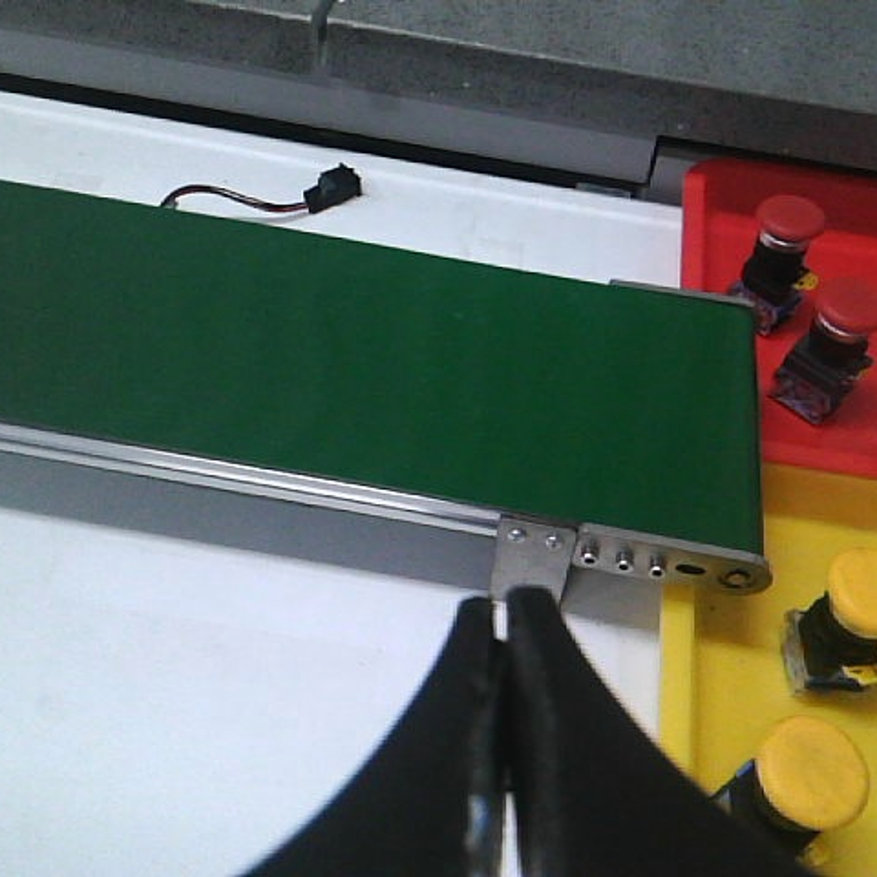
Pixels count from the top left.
Before approaching the yellow button seen at (813, 771), the arm must first move one hundred three millimetres right and one hundred forty-nine millimetres down.
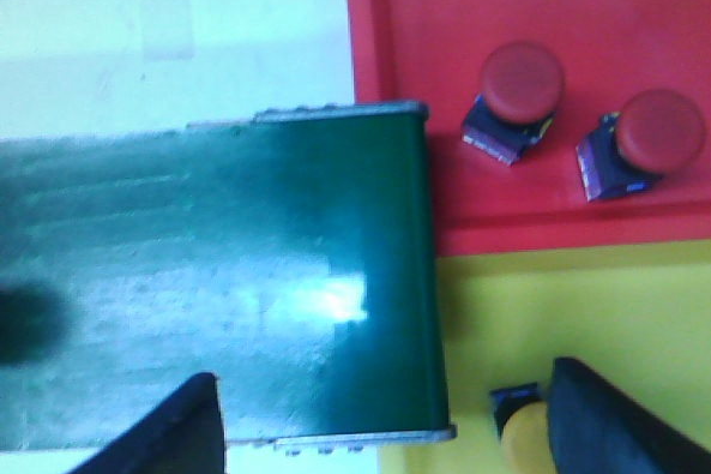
Before approaching the red button seen at (660, 126), the arm must first move one hundred twenty millimetres right and thirty millimetres up.
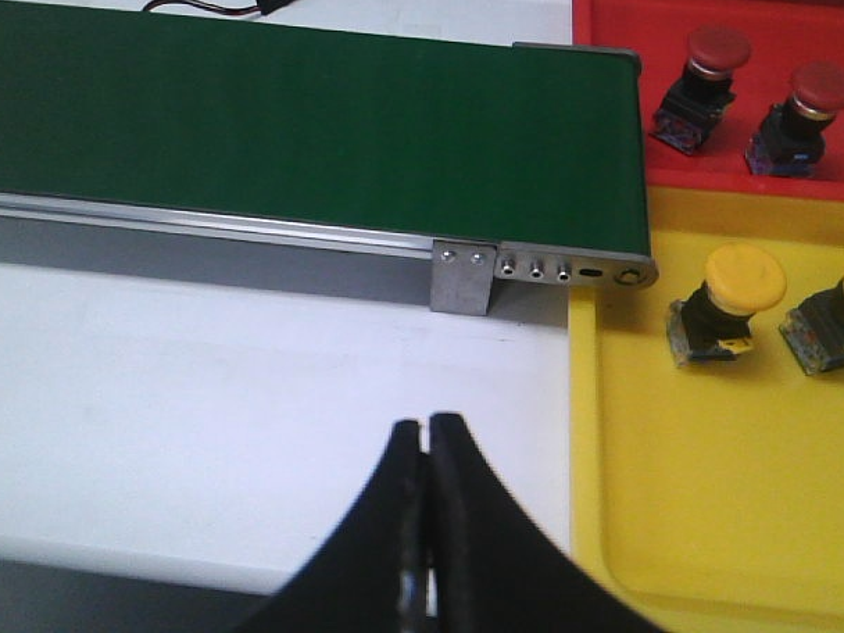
Before approaching the red button seen at (825, 85), the arm must first move two hundred twenty-five millimetres right and thirty-nine millimetres up.
